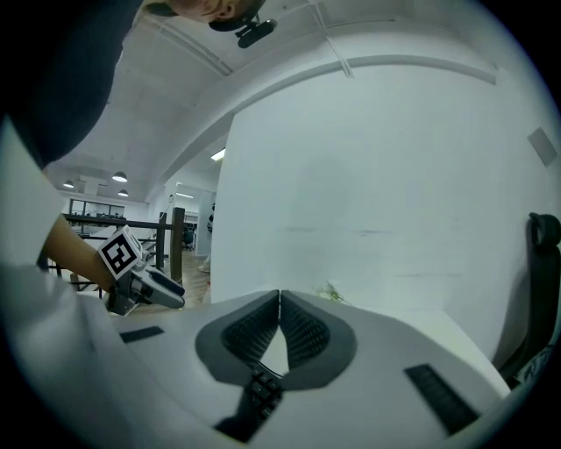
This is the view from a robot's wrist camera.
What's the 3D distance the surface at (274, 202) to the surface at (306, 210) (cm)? 17.8 cm.
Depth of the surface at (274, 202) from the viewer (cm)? 67.2 cm.
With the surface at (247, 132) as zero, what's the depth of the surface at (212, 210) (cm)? 353.3 cm.
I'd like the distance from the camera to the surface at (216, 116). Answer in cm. 114.3 cm.
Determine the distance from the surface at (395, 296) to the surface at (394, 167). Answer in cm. 49.5 cm.
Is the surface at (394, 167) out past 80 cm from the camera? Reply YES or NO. NO.
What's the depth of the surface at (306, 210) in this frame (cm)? 58.3 cm.
